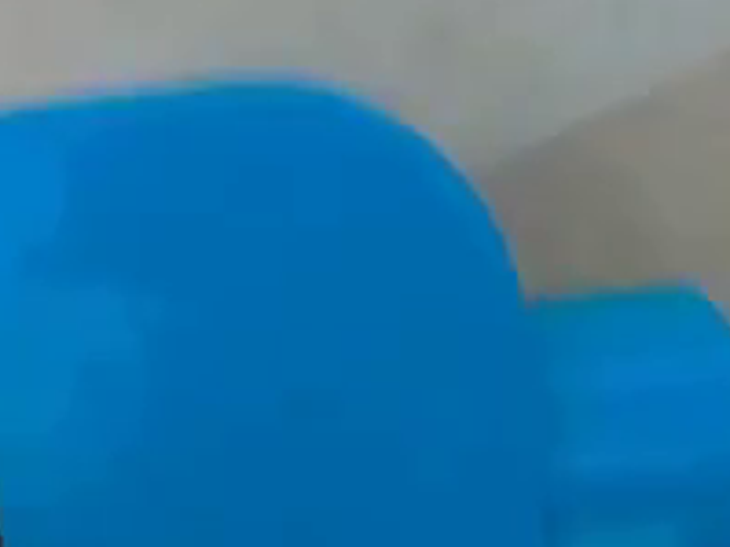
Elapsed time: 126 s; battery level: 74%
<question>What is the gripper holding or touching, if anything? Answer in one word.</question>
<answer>Unclear</answer>
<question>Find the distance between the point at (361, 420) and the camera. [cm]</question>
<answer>7.8 centimetres</answer>
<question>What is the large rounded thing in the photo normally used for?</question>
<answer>Its use can't be told, because the view is too close and blurry to identify it.</answer>
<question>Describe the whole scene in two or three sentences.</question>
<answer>A large, smooth blue shape with a rounded upper corner fills much of the blurry view, and a smaller blue shape sits at the right. Behind them is a plain grey and brownish background with a slanted edge between the two tones.</answer>
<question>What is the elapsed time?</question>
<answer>The elapsed time is 126 s.</answer>
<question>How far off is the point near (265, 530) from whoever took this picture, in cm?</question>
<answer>7.6 centimetres</answer>
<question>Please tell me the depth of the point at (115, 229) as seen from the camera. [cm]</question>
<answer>7.6 centimetres</answer>
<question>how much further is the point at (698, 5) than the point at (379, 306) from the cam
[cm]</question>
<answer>3.4 centimetres</answer>
